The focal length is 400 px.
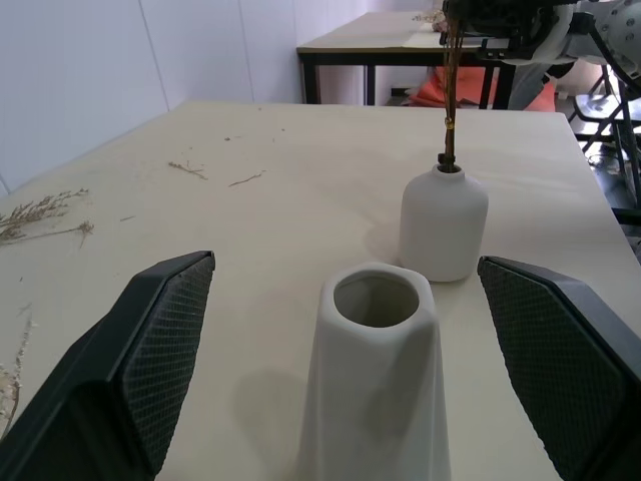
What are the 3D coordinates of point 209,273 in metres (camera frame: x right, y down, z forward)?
(-0.028, 0.008, 0.102)

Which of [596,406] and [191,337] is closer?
[596,406]

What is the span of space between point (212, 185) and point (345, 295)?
15.51 inches

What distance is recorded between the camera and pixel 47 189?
0.518 meters

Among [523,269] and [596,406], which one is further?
[523,269]

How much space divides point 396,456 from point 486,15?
11.65 inches

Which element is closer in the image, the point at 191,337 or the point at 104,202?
the point at 191,337

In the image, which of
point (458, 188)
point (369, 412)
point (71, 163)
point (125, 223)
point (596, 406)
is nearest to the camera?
point (596, 406)

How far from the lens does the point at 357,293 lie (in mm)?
144

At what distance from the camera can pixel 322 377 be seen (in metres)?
0.127

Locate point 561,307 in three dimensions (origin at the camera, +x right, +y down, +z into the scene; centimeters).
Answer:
(4.3, 1.2, 7.0)

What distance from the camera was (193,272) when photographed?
3.51 inches

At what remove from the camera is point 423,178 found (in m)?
0.301

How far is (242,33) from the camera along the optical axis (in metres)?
0.979

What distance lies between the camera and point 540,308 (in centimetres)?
7.6

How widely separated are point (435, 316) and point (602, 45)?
0.349 m

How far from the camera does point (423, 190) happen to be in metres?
0.294

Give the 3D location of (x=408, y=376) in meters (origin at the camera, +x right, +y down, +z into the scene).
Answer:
(0.027, 0.041, 0.120)

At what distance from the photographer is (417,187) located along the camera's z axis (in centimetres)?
30.0

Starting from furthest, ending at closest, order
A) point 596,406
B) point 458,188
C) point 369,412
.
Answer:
point 458,188 > point 369,412 > point 596,406

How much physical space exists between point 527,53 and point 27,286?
0.466 m
